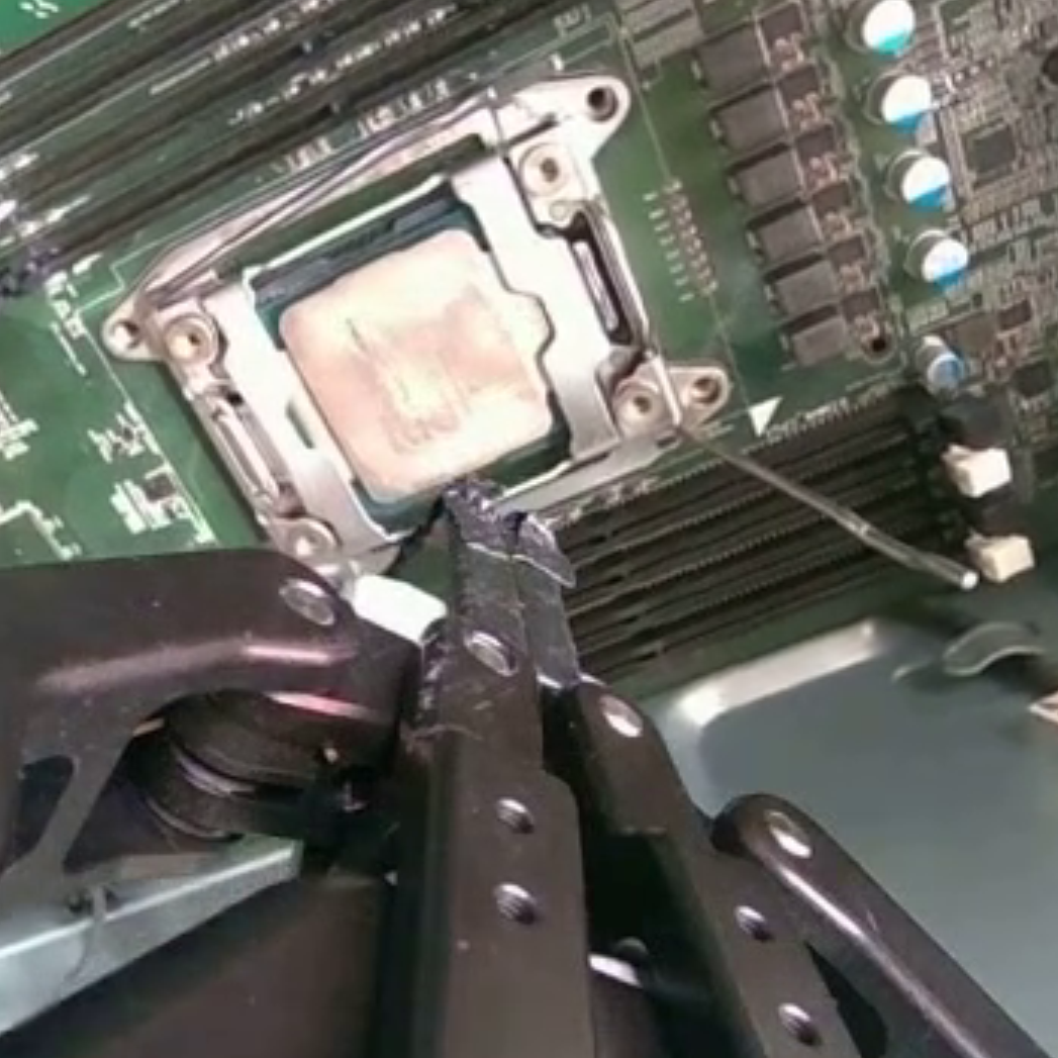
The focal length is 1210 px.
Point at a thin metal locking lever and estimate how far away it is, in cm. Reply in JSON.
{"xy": [868, 532], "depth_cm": 23.8}
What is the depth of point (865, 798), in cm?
22.3
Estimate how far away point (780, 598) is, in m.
0.25
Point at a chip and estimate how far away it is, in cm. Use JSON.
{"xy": [416, 371], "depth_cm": 21.9}
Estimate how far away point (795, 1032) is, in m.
0.08
